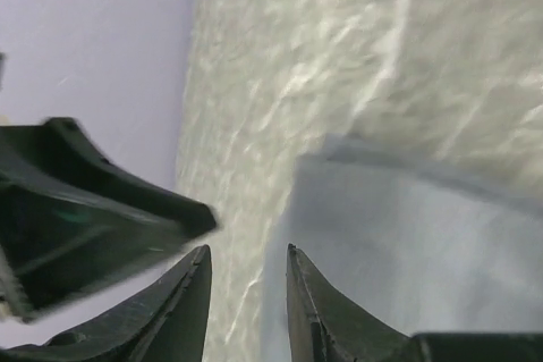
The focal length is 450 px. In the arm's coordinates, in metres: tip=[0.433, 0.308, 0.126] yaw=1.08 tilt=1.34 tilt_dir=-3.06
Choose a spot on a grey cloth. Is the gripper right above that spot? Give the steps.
Grey cloth: pixel (433, 250)
Going straight down, the gripper lands at: (481, 254)
Offset right in the image ≈ -0.025 m
Offset up in the image ≈ 0.002 m
Image right, in the arm's axes = (cos(yaw), sin(yaw)) = (cos(1.08), sin(1.08)) = (0.471, 0.882)
Image up, in the arm's axes = (-sin(yaw), cos(yaw)) = (-0.882, 0.471)
Move = offset right × image right + offset up × image up = -0.025 × (0.471, 0.882) + 0.002 × (-0.882, 0.471) = (-0.014, -0.021) m
New position = tip + move = (0.433, 0.308) + (-0.014, -0.021) = (0.419, 0.287) m
Distance to move = √((-0.014)² + (-0.021)²) = 0.025 m
Lined up (within 0.02 m)? 0.025 ≥ 0.02, so no
